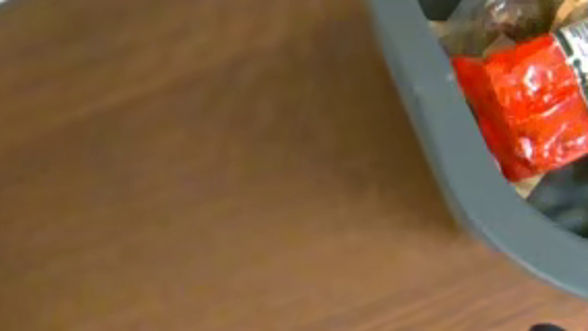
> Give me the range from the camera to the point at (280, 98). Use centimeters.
Maybe 57.0 centimeters.
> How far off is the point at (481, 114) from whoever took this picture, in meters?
About 0.437 meters from the camera.
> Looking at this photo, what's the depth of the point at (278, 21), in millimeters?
About 588 millimeters.
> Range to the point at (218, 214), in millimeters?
Around 550 millimeters.
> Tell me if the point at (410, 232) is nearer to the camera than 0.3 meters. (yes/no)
no
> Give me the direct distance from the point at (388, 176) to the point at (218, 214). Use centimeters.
It's about 13.8 centimeters.
